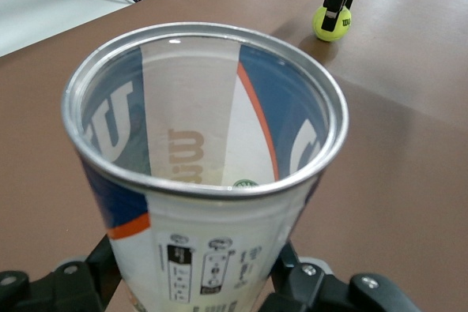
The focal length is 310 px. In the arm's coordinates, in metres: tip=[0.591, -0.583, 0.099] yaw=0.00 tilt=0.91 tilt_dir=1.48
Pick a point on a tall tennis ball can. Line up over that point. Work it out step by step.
Tall tennis ball can: pixel (207, 128)
Going straight down, the gripper lands at: (190, 308)
Error right in the picture ≈ 0.000 m
Error up in the picture ≈ 0.038 m
Picture right, in the arm's axes = (cos(yaw), sin(yaw)) = (cos(0.00), sin(0.00)) = (1.000, 0.000)
Picture up, in the arm's axes = (-sin(yaw), cos(yaw)) = (0.000, 1.000)
Move = error right * picture right + error up * picture up = 0.000 * (1.000, 0.000) + 0.038 * (0.000, 1.000) = (0.000, 0.038) m
New position = tip + move = (0.591, -0.583) + (0.000, 0.038) = (0.591, -0.545) m
Length of the move = sqrt(0.000^2 + 0.038^2) = 0.038 m
Already lined up (within 0.02 m)? 0.038 >= 0.02, so no
